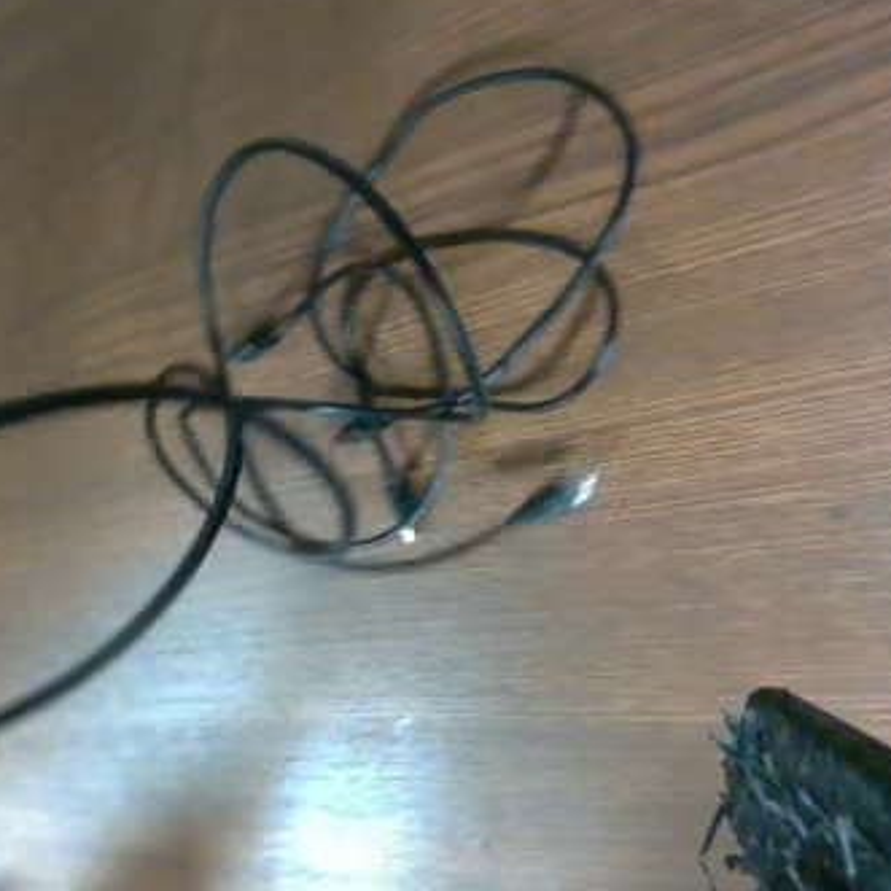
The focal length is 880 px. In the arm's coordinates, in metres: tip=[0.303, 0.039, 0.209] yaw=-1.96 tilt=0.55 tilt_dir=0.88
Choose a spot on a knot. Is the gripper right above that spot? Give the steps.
Knot: pixel (469, 405)
Spot straight below the gripper: (671, 357)
Offset right in the picture: about -0.066 m
Offset up in the picture: about -0.025 m
Picture right, in the arm's axes = (cos(yaw), sin(yaw)) = (cos(-1.96), sin(-1.96)) = (-0.379, -0.925)
Picture up, in the arm's axes = (-sin(yaw), cos(yaw)) = (0.925, -0.379)
Move = offset right * picture right + offset up * picture up = -0.066 * (-0.379, -0.925) + (-0.025) * (0.925, -0.379) = (0.002, 0.071) m
Target = tip + move = (0.303, 0.039) + (0.002, 0.071) = (0.305, 0.110) m
Length of the move = sqrt(0.002^2 + 0.071^2) = 0.071 m
Lined up (within 0.02 m)? 0.071 >= 0.02, so no
